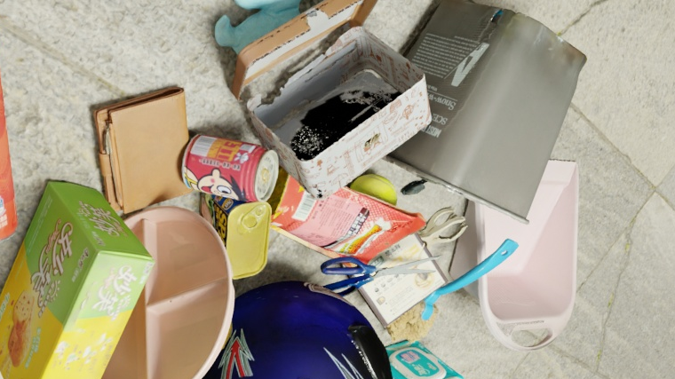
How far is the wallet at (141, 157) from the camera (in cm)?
91.3
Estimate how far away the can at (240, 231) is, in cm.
97.9
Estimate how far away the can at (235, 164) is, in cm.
92.4
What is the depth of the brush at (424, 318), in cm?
118.5
